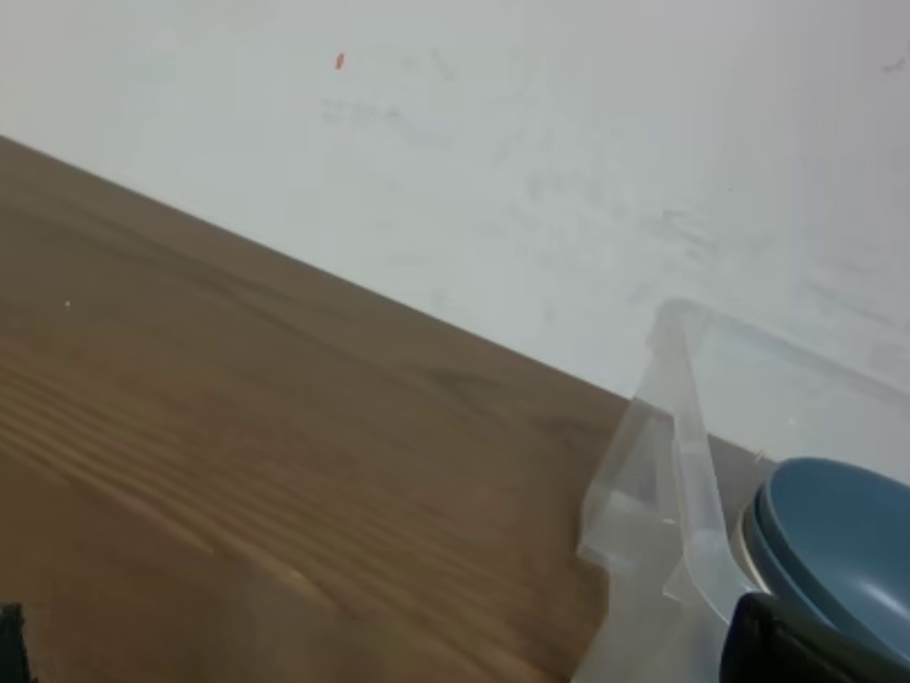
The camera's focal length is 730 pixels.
Prompt: Relative to the hand, does the blue bowl at (868, 553) fall on the left or right?
(A) left
(B) right
Response: (B)

Prompt: How far forward along the approach axis does the blue bowl at (868, 553) sit relative to the gripper's fingertips?
(A) 395 mm
(B) 133 mm
(C) 229 mm
(D) 682 mm
Response: (C)

Prompt: Could you tell me how far to the left or right the container at (744, 403) is from the fingers?
(A) 225 mm to the left
(B) 225 mm to the right
Response: (B)

